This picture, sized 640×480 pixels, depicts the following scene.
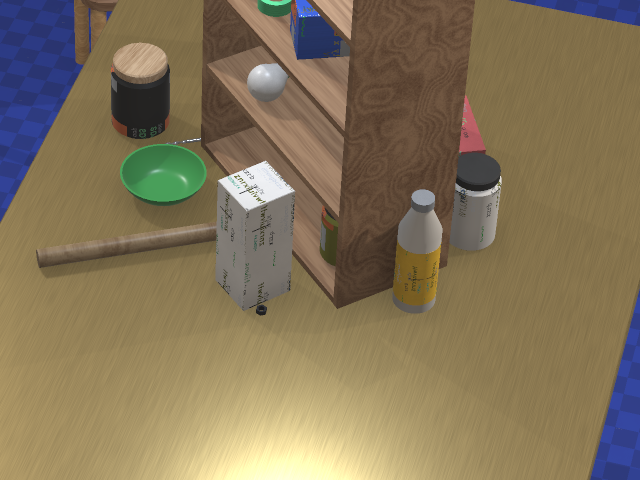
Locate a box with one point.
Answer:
(254, 235)

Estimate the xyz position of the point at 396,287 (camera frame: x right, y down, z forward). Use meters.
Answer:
(0.099, 0.062, 3.462)

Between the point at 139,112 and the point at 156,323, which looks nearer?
the point at 156,323

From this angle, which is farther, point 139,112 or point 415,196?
point 139,112

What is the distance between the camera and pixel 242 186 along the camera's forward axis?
337.4cm

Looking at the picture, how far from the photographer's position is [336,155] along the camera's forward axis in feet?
11.356

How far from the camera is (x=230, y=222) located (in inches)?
133.67

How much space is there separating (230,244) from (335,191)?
0.151 metres

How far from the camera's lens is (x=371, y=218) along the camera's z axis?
133.60 inches

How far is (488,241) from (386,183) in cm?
25.0

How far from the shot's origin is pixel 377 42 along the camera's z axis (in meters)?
3.190

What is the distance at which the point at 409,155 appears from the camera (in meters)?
3.355

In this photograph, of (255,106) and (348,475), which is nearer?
(348,475)

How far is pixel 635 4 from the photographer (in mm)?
5474

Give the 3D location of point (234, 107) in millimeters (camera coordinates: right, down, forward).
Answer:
(-118, -183, 3668)

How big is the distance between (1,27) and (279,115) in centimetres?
192.3

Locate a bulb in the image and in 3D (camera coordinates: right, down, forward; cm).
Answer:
(267, 82), at (-6.9, -20.7, 349.8)

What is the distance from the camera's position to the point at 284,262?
3449 mm

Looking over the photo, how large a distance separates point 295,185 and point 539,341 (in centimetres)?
42.0
